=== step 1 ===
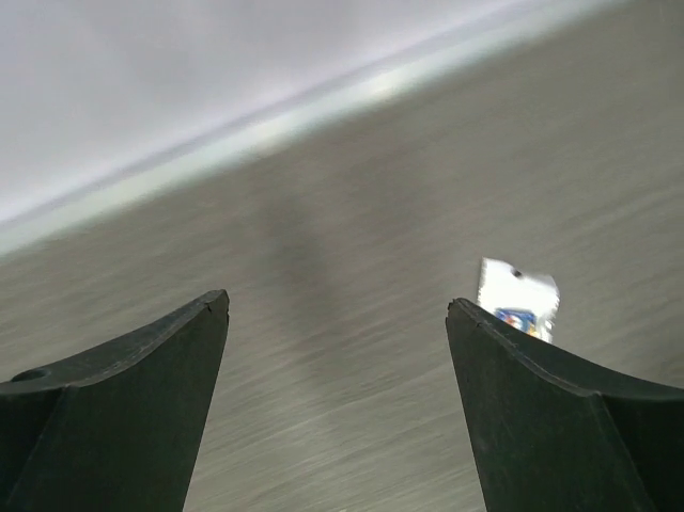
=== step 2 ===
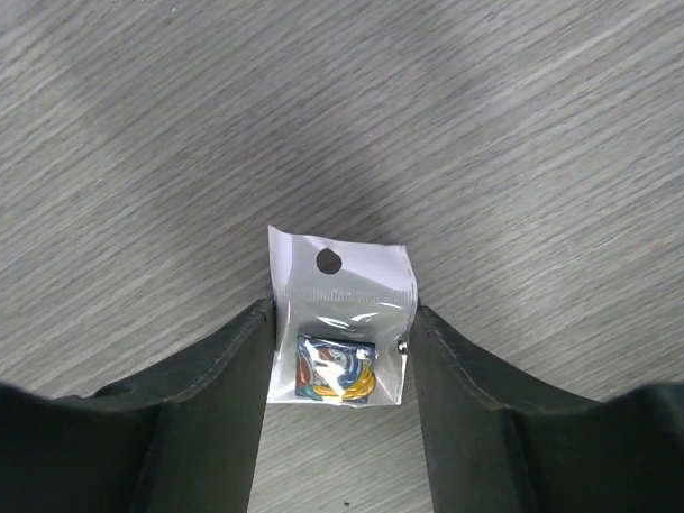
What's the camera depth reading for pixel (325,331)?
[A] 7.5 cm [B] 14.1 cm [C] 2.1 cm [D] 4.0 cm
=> B
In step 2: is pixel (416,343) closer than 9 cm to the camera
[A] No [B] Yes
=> A
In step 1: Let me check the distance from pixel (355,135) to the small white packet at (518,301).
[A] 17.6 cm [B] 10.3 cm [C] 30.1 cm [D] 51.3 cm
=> A
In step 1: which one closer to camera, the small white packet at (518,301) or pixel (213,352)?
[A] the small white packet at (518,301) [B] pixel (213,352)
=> B
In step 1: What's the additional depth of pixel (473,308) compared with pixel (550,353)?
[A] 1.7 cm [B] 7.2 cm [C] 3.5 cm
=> C
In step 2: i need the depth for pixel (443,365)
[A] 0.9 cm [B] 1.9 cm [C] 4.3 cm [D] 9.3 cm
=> D
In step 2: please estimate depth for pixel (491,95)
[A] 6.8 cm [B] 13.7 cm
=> B
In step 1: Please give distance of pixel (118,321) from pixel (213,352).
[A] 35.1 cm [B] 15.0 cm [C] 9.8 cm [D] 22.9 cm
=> D
